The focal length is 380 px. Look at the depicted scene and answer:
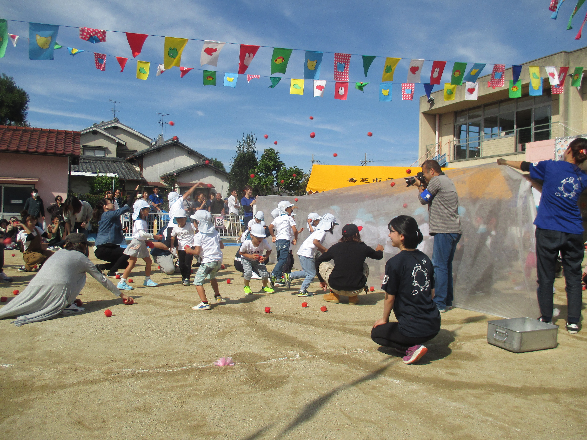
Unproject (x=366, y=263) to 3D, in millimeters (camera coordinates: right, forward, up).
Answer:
(1421, 7328, -841)

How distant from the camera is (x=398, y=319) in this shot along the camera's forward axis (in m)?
3.68

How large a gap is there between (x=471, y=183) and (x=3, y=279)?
28.9 feet

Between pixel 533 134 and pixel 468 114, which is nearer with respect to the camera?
pixel 533 134

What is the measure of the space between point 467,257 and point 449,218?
2.73ft

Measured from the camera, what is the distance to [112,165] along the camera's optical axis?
102 feet

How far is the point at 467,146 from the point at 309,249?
730 inches

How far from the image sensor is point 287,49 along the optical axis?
26.6 ft

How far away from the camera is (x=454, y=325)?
4816 mm

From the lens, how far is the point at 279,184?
26.9m

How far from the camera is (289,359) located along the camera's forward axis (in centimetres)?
374

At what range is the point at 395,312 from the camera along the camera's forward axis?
12.3 feet

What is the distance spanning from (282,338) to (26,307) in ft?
11.1

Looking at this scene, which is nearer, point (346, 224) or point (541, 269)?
point (541, 269)

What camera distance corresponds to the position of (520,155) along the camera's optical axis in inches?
737

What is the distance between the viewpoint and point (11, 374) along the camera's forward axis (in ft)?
11.1

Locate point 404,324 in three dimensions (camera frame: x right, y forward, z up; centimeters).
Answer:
(105, 357, -99)

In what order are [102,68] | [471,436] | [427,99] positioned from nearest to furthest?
[471,436], [102,68], [427,99]

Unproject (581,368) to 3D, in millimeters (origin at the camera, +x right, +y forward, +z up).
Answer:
(2634, 3445, -1355)

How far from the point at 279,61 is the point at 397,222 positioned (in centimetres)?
586

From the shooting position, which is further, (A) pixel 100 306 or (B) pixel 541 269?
(A) pixel 100 306

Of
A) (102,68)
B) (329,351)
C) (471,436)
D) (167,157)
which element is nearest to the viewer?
(471,436)

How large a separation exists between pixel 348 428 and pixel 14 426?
2233 mm
